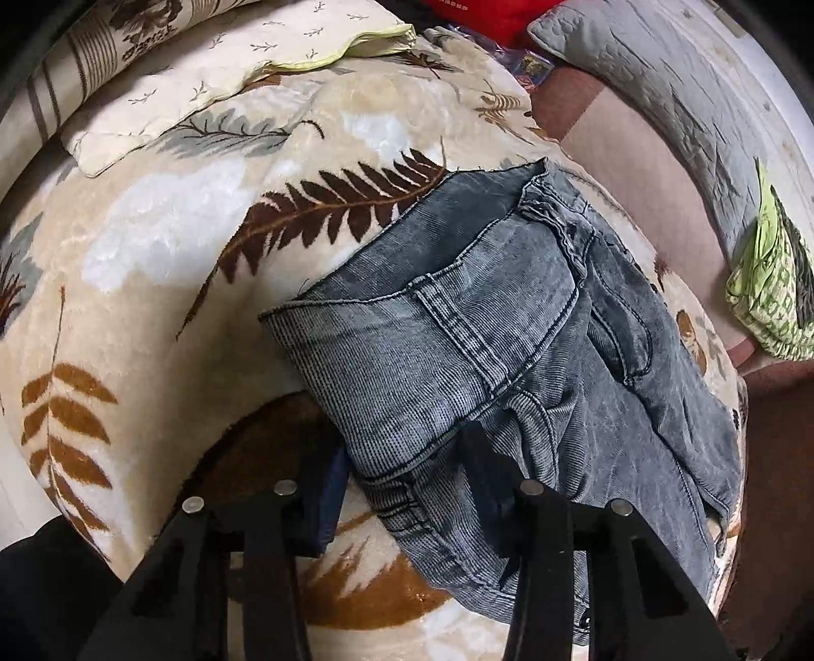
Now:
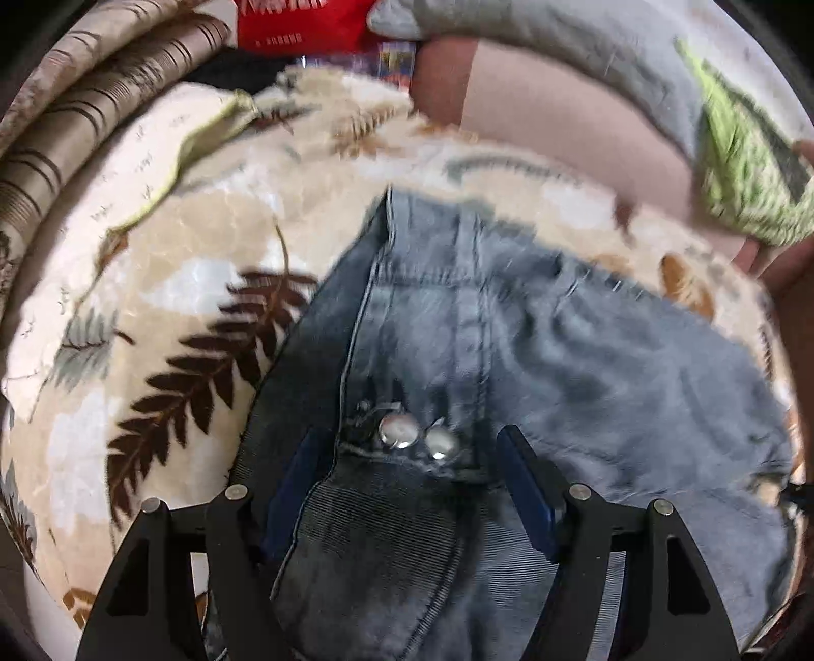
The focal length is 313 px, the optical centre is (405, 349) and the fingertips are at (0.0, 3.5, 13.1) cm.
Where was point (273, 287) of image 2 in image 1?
[436, 172]
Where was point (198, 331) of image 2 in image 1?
[374, 167]
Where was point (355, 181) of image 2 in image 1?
[492, 139]
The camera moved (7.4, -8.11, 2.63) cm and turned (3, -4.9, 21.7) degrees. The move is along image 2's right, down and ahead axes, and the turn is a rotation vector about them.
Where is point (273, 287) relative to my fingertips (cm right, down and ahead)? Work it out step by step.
Match in image 1: (436, 172)
Lens distortion: large, but it has little effect on this depth
With the camera's turn undone = (436, 172) rotated by (-3, 4.9, -21.7) degrees = (398, 188)
Parallax in x = 398 - 273 = 125 px
Pixels from centre = 398 - 405 = -7 px
Depth = (focal length * move right - pixels from centre * move ahead) / parallax = (313 * 7.4 - (-7) * 2.63) / 125 = (2316.2 - (-18.41)) / 125 = 2334.61 / 125 = 18.7 cm
Right of the camera: about -8.5 cm
Down from the camera: about -4.0 cm
From the fingertips = (right, down, depth) - fingertips = (-8.5, -4.0, 18.7) - (0.0, 3.5, 13.1) = (-8.5, -7.5, 5.6) cm
Is that point where the fingertips would close? no
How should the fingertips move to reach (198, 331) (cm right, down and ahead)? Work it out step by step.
Match in image 1: (374, 167)
Lens distortion: too large to triangulate
Estimated depth: about 14.8 cm
Right of the camera: about -11.7 cm
Down from the camera: about -1.0 cm
From the fingertips = (right, down, depth) - fingertips = (-11.7, -1.0, 14.8) - (0.0, 3.5, 13.1) = (-11.7, -4.5, 1.7) cm
Is that point where the fingertips would close? no
